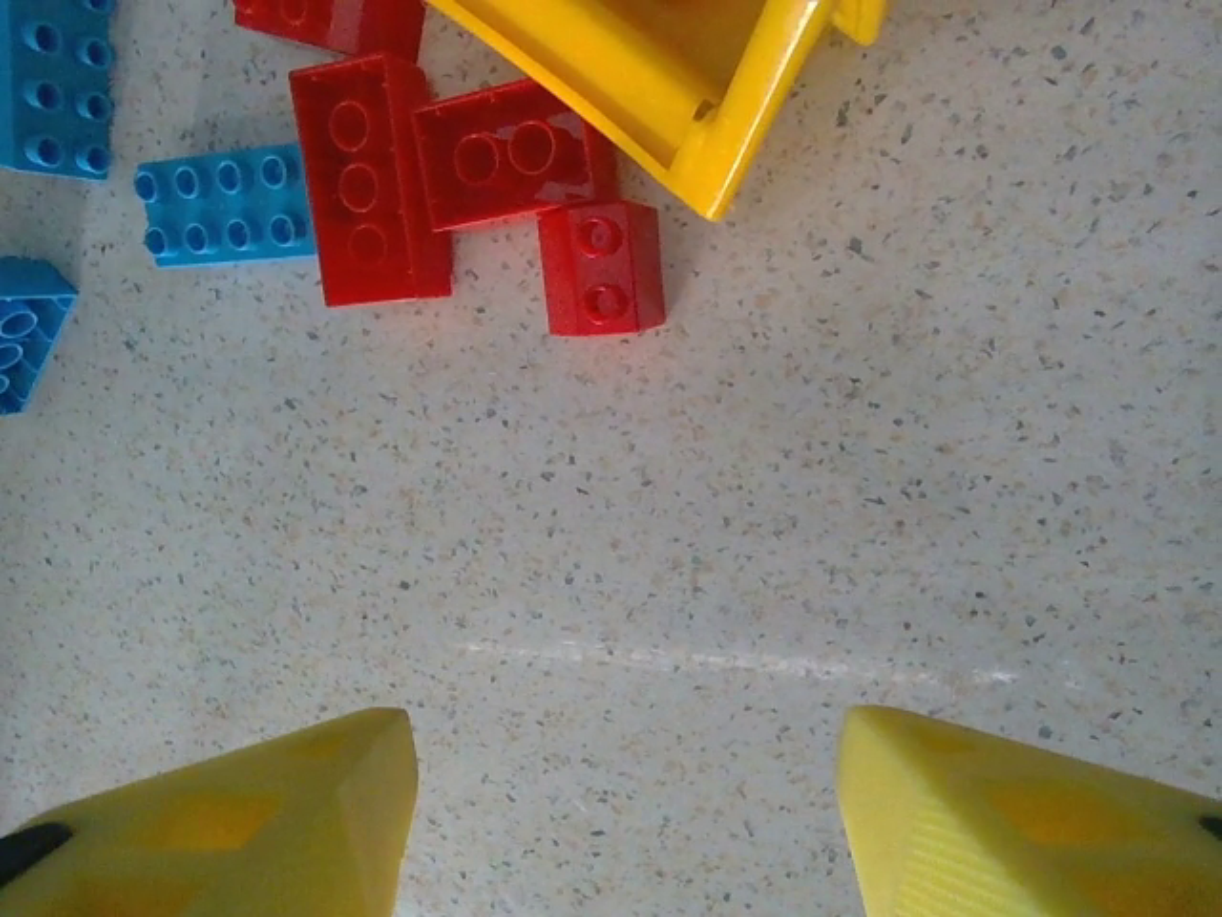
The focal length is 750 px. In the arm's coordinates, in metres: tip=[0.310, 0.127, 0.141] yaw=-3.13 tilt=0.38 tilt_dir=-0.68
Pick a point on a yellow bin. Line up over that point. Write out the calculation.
Yellow bin: at (652, 86)
Where the gripper would land: (758, 491)
Offset right in the image: about -0.019 m
Offset up in the image: about 0.098 m
Image right, in the arm's axes = (cos(yaw), sin(yaw)) = (cos(-3.13), sin(-3.13)) = (-1.000, -0.012)
Image up, in the arm's axes = (-sin(yaw), cos(yaw)) = (0.012, -1.000)
Move = offset right * image right + offset up * image up = -0.019 * (-1.000, -0.012) + 0.098 * (0.012, -1.000) = (0.020, -0.098) m
New position = tip + move = (0.310, 0.127) + (0.020, -0.098) = (0.330, 0.029) m
Distance to move = sqrt(0.020^2 + (-0.098)^2) = 0.100 m
Lined up before moving (within 0.02 m)? 0.100 >= 0.02, so no
